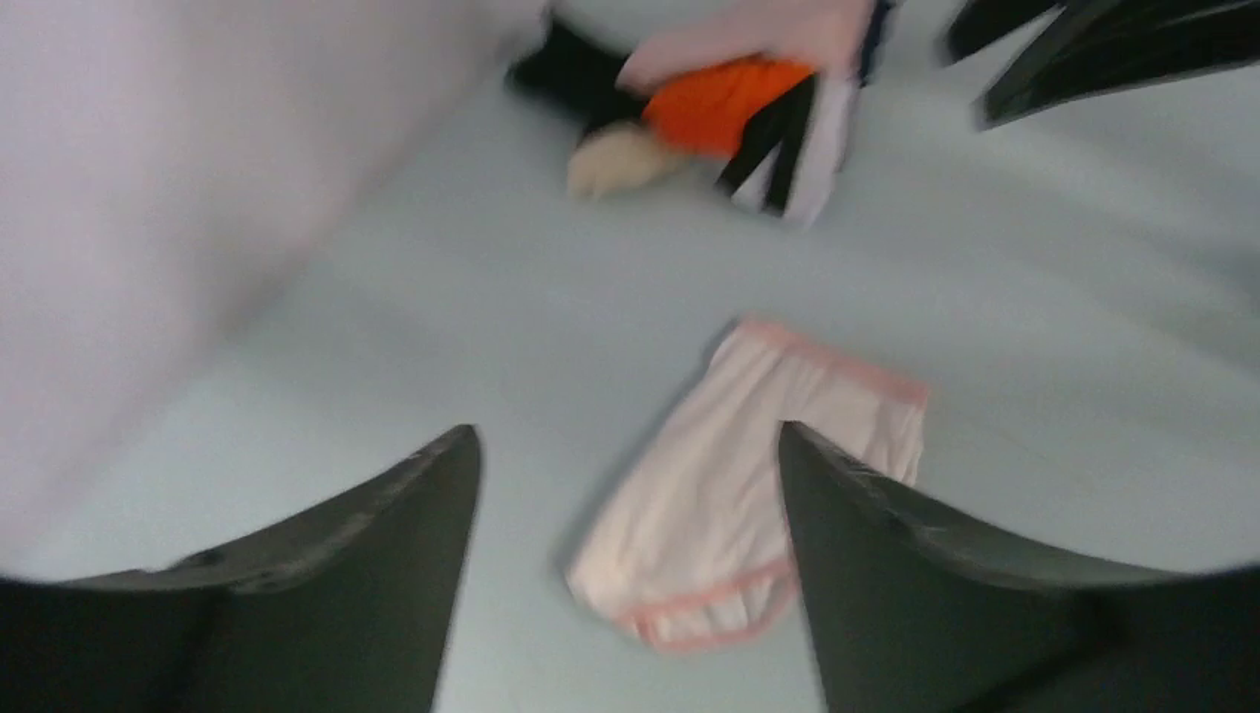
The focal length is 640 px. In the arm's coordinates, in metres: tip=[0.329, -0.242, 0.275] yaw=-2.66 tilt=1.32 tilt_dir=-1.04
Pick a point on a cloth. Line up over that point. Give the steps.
Cloth: pixel (684, 571)
Where the gripper would land: (720, 576)
Gap right in the picture ≈ -0.021 m
Gap up in the picture ≈ 0.004 m
Picture right, in the arm's axes = (cos(yaw), sin(yaw)) = (cos(-2.66), sin(-2.66)) = (-0.886, -0.463)
Picture up, in the arm's axes = (-sin(yaw), cos(yaw)) = (0.463, -0.886)
Move = gap right × picture right + gap up × picture up = -0.021 × (-0.886, -0.463) + 0.004 × (0.463, -0.886) = (0.020, 0.006) m
Goal = tip + move = (0.329, -0.242) + (0.020, 0.006) = (0.349, -0.236) m
Distance to move = √(0.020² + 0.006²) = 0.021 m
Lined up already (within 0.02 m)? 0.021 ≥ 0.02, so no
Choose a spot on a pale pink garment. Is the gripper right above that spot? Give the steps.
Pale pink garment: pixel (807, 30)
Where the gripper would land: (720, 576)
Gap right in the picture ≈ 0.093 m
Gap up in the picture ≈ 0.369 m
Picture right, in the arm's axes = (cos(yaw), sin(yaw)) = (cos(-2.66), sin(-2.66)) = (-0.886, -0.463)
Picture up, in the arm's axes = (-sin(yaw), cos(yaw)) = (0.463, -0.886)
Move = gap right × picture right + gap up × picture up = 0.093 × (-0.886, -0.463) + 0.369 × (0.463, -0.886) = (0.088, -0.370) m
Goal = tip + move = (0.329, -0.242) + (0.088, -0.370) = (0.417, -0.612) m
Distance to move = √(0.088² + (-0.370)²) = 0.380 m
Lined up (within 0.02 m)? 0.380 ≥ 0.02, so no
